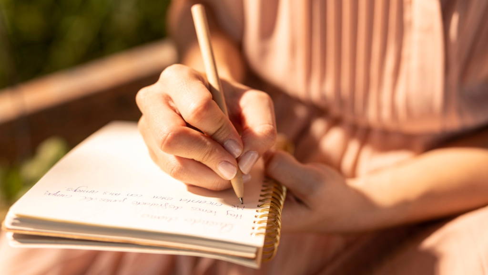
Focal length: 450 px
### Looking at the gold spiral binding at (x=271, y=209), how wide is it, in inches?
Around 0.6 in, I'd say.

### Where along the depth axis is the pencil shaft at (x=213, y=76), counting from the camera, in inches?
11.2 in.

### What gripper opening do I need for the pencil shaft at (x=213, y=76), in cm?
Just about 0.7 cm.

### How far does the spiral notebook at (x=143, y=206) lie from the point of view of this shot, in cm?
26.5 cm.

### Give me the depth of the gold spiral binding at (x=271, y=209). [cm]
The camera is 27.0 cm from the gold spiral binding at (x=271, y=209).

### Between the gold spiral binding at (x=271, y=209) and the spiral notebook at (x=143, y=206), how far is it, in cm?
About 7.5 cm.

